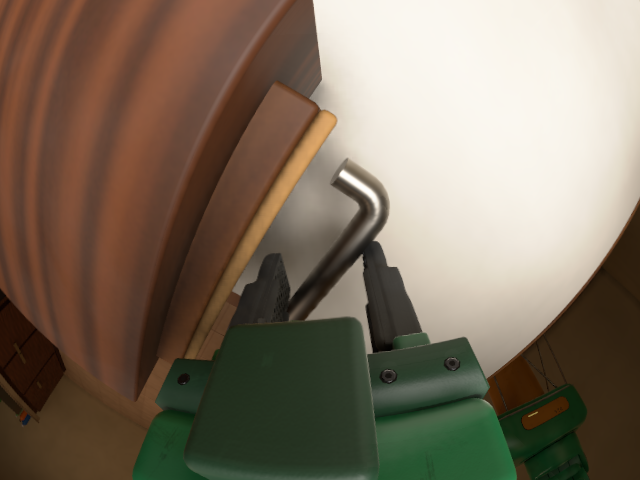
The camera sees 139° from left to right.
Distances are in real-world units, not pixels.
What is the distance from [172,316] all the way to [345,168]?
101 mm

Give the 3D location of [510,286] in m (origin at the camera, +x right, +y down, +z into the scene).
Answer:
(0.199, 0.049, 0.222)

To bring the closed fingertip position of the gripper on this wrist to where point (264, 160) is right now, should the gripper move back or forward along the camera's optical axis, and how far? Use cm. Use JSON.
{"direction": "back", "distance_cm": 8.9}

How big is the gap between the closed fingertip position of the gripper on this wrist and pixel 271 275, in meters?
0.04

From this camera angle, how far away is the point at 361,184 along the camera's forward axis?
0.12m

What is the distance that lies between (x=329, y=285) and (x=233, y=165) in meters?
0.09

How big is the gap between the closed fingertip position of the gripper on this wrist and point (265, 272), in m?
0.04

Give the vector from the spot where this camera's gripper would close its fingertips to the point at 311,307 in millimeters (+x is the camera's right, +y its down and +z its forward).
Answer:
(-8, 24, -5)

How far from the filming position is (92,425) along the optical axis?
1919 mm

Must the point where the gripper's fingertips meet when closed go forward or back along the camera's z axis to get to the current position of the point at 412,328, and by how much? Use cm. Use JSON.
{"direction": "back", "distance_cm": 7.2}

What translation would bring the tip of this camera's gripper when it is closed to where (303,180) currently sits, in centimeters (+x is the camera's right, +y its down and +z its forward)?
(-1.4, -5.8, 2.5)

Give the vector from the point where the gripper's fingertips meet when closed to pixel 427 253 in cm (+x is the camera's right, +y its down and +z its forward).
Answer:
(8.7, -0.5, 4.9)

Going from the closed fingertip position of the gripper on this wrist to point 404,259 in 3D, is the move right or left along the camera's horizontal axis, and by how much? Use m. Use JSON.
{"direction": "right", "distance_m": 0.067}

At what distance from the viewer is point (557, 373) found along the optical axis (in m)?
1.11

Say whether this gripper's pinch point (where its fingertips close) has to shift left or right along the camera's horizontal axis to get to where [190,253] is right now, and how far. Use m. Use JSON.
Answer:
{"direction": "left", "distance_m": 0.047}

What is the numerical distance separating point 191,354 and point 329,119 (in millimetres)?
120

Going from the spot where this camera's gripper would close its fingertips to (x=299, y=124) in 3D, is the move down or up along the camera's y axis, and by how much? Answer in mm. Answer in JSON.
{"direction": "up", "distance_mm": 46}

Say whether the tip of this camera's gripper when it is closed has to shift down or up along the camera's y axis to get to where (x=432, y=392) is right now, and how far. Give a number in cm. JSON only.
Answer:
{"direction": "down", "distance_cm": 2.1}

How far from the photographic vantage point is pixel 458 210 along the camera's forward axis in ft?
0.62

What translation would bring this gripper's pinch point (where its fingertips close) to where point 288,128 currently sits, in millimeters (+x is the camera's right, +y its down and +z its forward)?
(-11, -45, -93)
